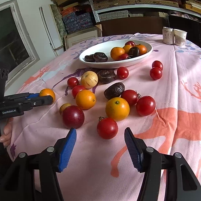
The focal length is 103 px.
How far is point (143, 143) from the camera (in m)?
0.084
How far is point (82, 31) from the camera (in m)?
1.208
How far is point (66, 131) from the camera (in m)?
0.164
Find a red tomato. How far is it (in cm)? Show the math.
Pixel: (107, 127)
Edges: (96, 127), (118, 129)
Size in the image = sqrt((118 - 96)^2 + (129 - 127)^2) = 22 px
Actual size ≈ 2.9 cm
Depth = focal length * actual size / size in the image = 103 * 2.9 / 22 = 13.6 cm
